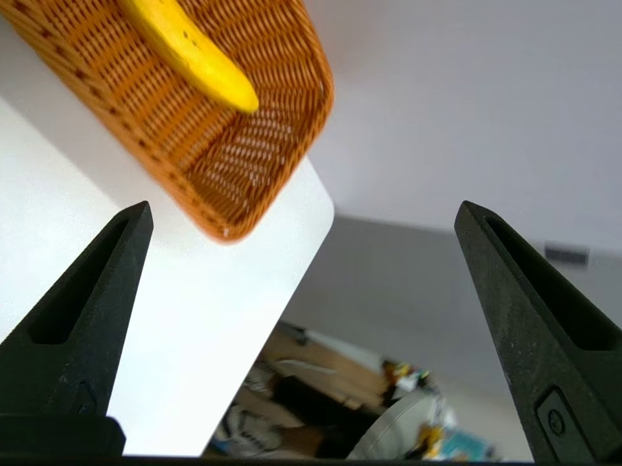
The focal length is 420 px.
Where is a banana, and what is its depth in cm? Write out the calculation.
Position in the image: (175, 37)
Opposite edges: (173, 68), (206, 37)
Apparent size = sqrt((206 - 173)^2 + (68 - 37)^2) = 45 px
Real size ≈ 3.6 cm
Distance = focal length * real size / apparent size = 420 * 3.6 / 45 = 33.6 cm
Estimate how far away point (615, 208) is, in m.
0.370
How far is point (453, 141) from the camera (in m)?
0.394
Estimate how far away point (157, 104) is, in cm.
34.3
